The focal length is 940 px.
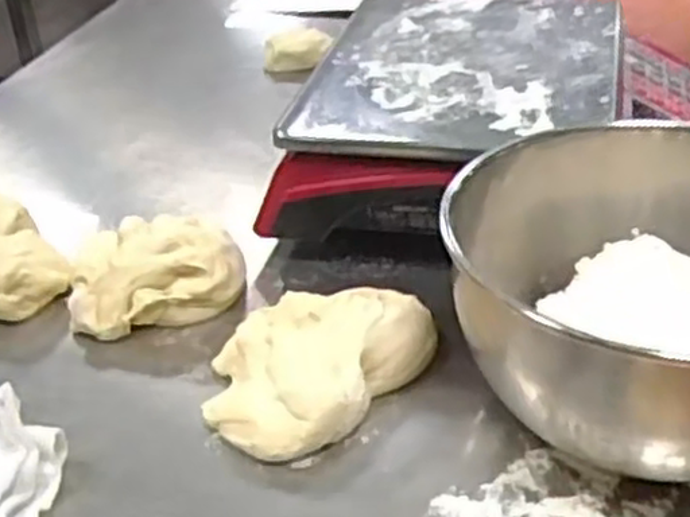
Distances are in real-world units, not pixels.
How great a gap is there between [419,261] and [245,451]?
0.725 feet

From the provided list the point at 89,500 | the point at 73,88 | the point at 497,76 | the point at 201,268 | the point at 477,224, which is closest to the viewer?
the point at 89,500

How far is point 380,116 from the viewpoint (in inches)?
25.25

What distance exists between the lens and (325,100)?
0.662 m

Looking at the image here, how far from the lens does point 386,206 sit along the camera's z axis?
647 mm

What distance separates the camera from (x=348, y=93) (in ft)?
2.209

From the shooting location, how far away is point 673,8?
0.913 metres

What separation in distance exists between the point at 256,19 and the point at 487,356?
0.745m

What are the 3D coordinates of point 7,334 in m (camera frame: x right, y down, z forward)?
(-0.236, 0.053, 0.647)

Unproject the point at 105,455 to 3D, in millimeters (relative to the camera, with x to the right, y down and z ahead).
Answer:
(-137, 113, 532)

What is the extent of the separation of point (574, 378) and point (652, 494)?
0.096 m

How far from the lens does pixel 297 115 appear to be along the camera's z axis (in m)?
0.651

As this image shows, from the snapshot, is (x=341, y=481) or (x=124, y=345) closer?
(x=341, y=481)

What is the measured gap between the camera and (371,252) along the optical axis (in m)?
0.707

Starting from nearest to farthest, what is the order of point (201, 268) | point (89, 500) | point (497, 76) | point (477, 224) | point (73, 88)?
point (89, 500), point (477, 224), point (201, 268), point (497, 76), point (73, 88)

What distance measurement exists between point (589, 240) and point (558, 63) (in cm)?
16.8

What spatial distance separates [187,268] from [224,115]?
1.828 feet

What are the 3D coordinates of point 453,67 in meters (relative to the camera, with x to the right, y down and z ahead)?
(0.081, -0.142, 0.705)

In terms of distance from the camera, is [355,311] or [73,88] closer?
[355,311]

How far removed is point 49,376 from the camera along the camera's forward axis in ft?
1.937

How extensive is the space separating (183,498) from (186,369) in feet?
0.361

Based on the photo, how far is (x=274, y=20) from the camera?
1.137 m
